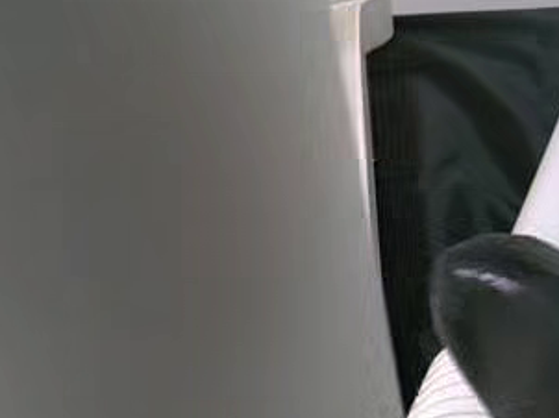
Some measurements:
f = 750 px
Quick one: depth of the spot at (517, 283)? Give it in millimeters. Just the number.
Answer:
83
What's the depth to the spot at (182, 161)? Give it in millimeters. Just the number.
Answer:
51
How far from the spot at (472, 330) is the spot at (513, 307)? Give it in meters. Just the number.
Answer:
0.009
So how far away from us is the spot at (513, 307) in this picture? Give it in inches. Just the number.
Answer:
3.2
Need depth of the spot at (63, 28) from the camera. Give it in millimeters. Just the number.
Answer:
46
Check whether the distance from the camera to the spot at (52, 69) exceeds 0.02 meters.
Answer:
Yep
